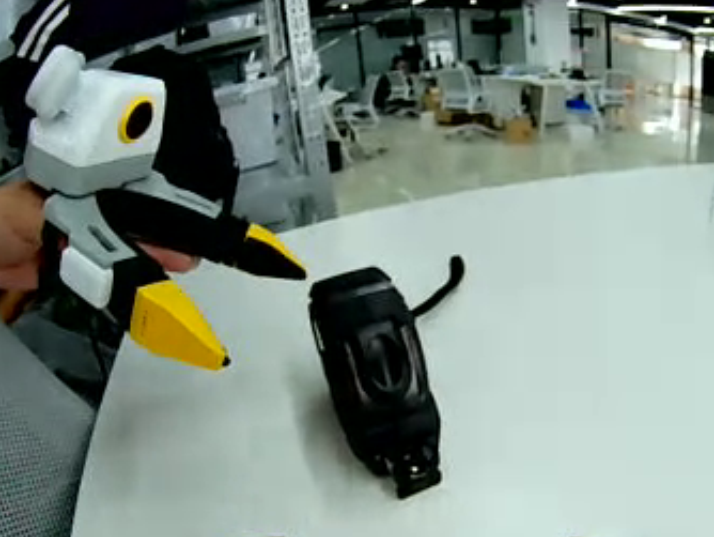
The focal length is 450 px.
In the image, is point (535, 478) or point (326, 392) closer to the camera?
point (535, 478)

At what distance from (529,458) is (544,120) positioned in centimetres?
448.1

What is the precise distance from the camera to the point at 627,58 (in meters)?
4.367

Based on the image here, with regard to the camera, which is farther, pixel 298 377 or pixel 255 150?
pixel 255 150

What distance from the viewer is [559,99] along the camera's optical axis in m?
4.052

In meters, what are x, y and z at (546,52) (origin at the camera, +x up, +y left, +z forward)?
(2.723, -2.182, 4.755)

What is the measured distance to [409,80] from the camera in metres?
5.112

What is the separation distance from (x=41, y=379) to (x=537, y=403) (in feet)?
1.151

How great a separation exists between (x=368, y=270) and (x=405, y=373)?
0.067 meters

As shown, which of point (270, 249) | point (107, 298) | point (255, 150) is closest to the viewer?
point (107, 298)

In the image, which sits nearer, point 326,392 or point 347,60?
point 326,392

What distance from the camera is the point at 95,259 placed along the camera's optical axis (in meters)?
0.179

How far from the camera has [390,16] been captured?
5094 millimetres

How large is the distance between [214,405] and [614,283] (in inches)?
12.77

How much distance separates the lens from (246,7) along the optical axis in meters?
1.393

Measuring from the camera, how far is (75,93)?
190 mm

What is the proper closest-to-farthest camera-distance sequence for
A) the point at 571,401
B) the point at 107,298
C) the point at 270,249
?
1. the point at 107,298
2. the point at 571,401
3. the point at 270,249

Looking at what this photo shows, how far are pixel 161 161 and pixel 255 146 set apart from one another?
1.183 ft

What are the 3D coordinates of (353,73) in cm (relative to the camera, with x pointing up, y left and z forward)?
(238.4, 10.6, 520.0)

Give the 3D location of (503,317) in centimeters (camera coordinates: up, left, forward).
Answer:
(-3.5, -10.7, 31.8)

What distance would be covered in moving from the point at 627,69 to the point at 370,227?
17.836 feet

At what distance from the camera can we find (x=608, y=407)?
0.708 feet

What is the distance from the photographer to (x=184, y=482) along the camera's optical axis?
23.2 centimetres
